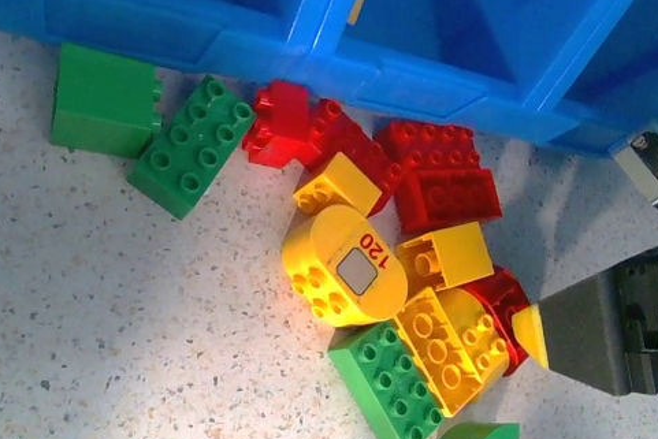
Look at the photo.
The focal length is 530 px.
Q: To crop the green brick located at (372, 358) out of this picture while leaving the green lego located at (106, 112) in, which edge, left or right, should the crop come from?
1) left 2) right
A: 2
Q: If someone pokes the right side of the yellow brick located at (339, 263) from the camera's perspective, does it slide closer or farther with respect to the green lego located at (106, 112)?
1) closer 2) farther
A: 1
